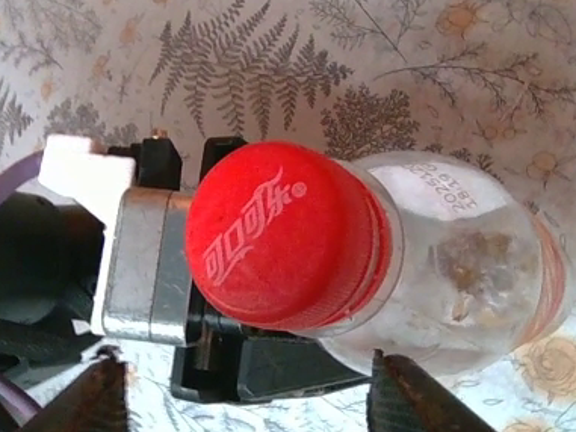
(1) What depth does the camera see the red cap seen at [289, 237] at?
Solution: 88 mm
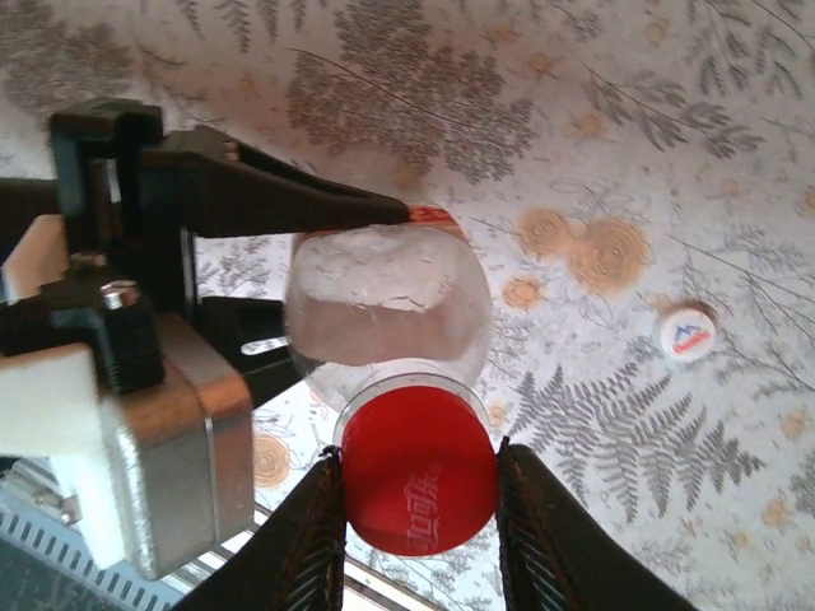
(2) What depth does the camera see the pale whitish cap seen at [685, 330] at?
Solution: 286 mm
